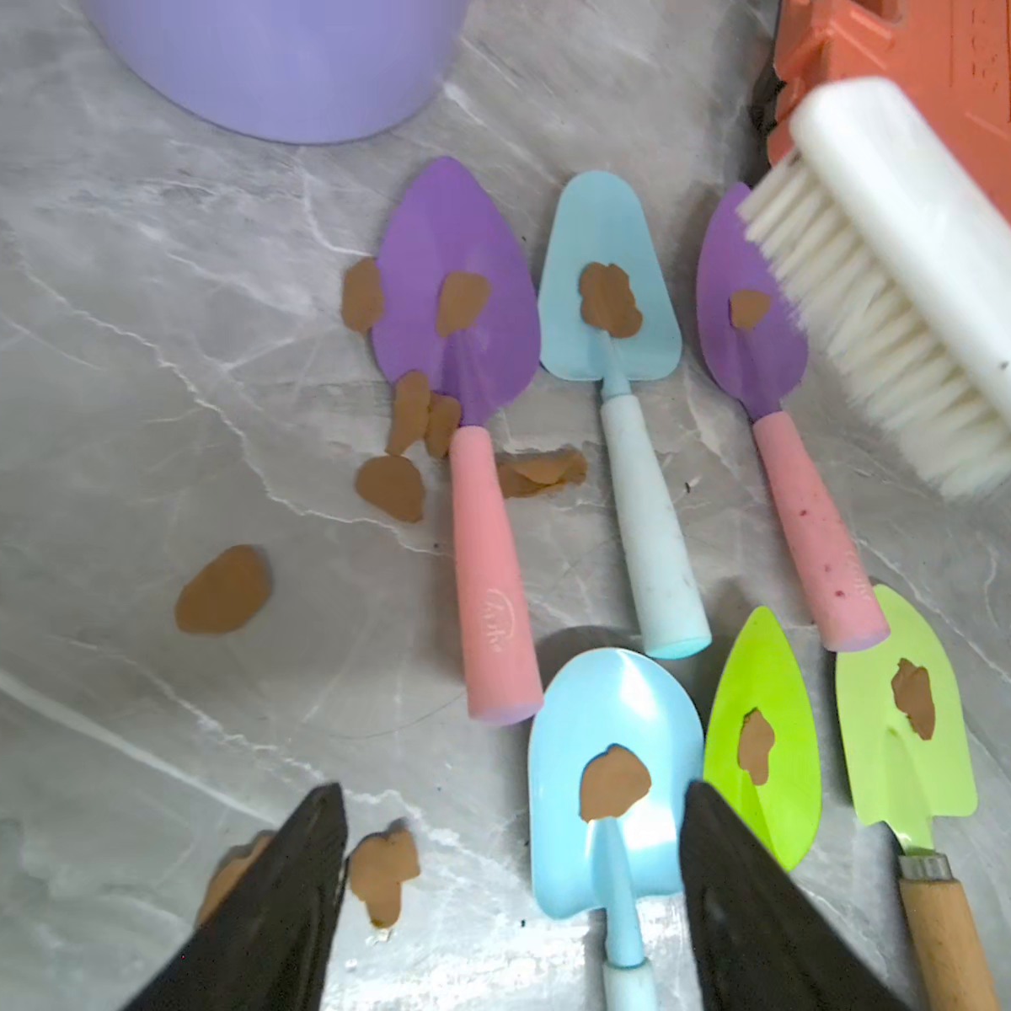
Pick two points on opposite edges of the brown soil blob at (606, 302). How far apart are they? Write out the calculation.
True size ≈ 3.5 cm
Opposite edges: (593, 262), (619, 338)
Size in the image = √((619 − 593)² + (338 − 262)²) = 80 px
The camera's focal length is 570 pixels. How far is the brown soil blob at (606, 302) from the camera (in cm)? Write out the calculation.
Depth = focal length × true size ÷ size in the image = 570 × 3.5 ÷ 80 = 24.9 cm
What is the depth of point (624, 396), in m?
0.24
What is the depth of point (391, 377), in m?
0.23
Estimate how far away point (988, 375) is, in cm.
10.4
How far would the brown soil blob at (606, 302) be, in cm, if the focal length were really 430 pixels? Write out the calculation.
Depth = focal length × true size ÷ size in the image = 430 × 3.5 ÷ 80 = 18.8 cm
